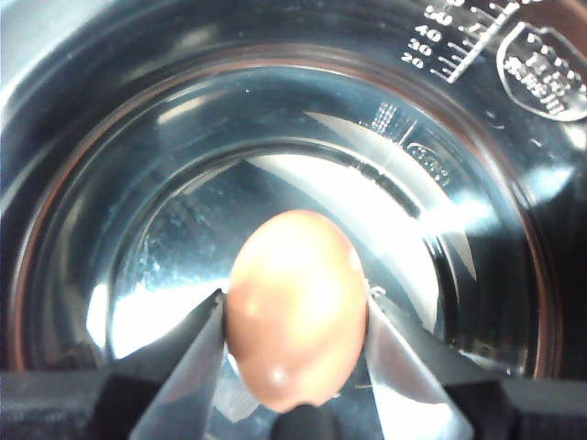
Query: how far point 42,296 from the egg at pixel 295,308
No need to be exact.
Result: 9 centimetres
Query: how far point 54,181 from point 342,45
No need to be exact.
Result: 9 centimetres
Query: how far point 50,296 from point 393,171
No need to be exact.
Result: 13 centimetres
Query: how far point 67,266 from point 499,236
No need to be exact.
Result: 15 centimetres
